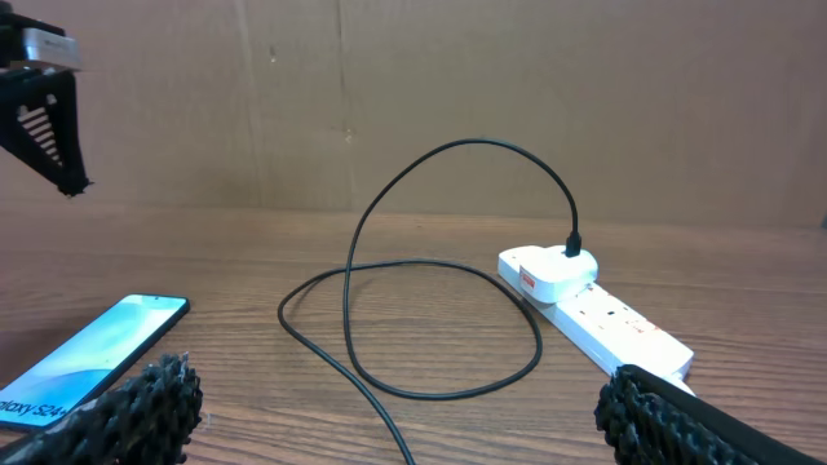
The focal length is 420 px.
Left or right of the gripper: the phone?
left
Forward distance along the approach axis, fingertips to the phone (centimeters)? Round it. Don't use digits.
nineteen centimetres
How far in front of the end effector tip, along its axis, is the white power strip (centimeters)? Round it. Don't use digits.
twenty centimetres
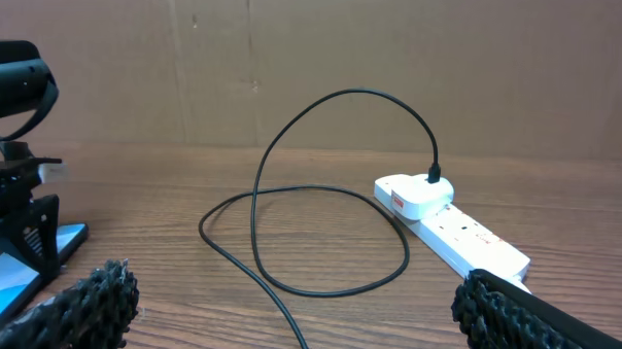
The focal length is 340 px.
Left or right of the gripper: the white power strip at [468, 246]?
right
Forward distance along the approach axis, fingertips to the white power strip at [468, 246] (centimeters)? Round it. Don't use digits.
twenty centimetres
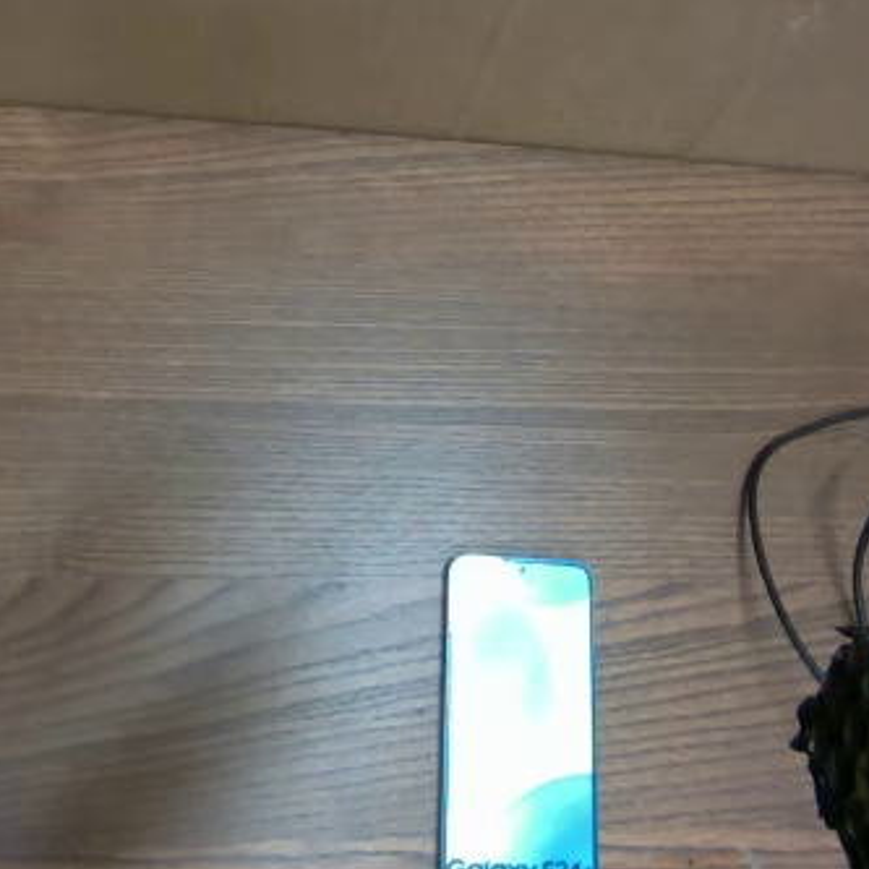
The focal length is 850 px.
Left or right of the gripper: the phone?
right
Forward distance along the approach axis, fingertips to the phone (centimeters)? Round it. Don't use digits.
twenty-one centimetres
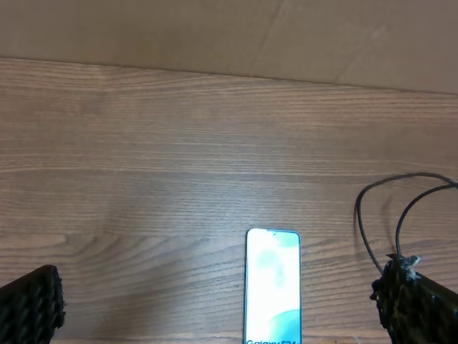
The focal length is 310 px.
Left or right of the gripper: the phone?
right
Forward distance along the approach axis, fingertips to the phone (centimeters)? Round it. Don't use digits.
twenty-two centimetres
